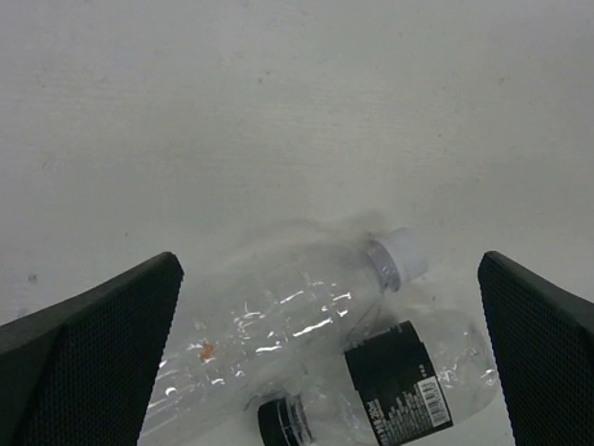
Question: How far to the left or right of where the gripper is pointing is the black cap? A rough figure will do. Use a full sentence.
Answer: Measured left/right from the fingertips, the black cap sits 3 centimeters left.

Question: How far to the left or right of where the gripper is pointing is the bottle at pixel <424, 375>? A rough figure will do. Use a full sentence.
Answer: Measured left/right from the fingertips, the bottle at pixel <424, 375> sits 5 centimeters right.

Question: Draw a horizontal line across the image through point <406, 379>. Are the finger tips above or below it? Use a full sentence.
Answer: The finger tips appear above point <406, 379> in the image.

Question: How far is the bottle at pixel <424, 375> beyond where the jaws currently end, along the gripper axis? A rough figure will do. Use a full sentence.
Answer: The remaining forward travel before the fingers are even with the bottle at pixel <424, 375> is 3 centimeters.

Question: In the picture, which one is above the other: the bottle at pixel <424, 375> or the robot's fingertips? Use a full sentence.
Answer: In the picture, the robot's fingertips are above the bottle at pixel <424, 375>.

